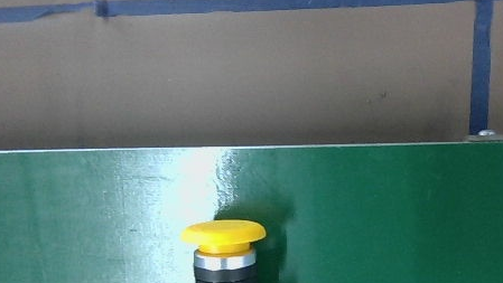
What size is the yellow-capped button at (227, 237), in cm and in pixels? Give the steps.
Real size ≈ 3.8 cm
Endpoints: (185, 241), (264, 234)
Size in the image = √((264 - 185)² + (241 - 234)²) = 79 px
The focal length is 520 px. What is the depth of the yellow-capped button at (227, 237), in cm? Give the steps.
Distance from the camera = focal length · real size / size in the image = 520 · 3.8 / 79 = 25.0 cm
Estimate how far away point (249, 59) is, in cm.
32.5
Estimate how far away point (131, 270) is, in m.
0.278
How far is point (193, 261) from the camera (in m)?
0.271
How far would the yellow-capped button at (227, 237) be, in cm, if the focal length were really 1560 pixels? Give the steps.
Distance from the camera = focal length · real size / size in the image = 1560 · 3.8 / 79 = 75.0 cm
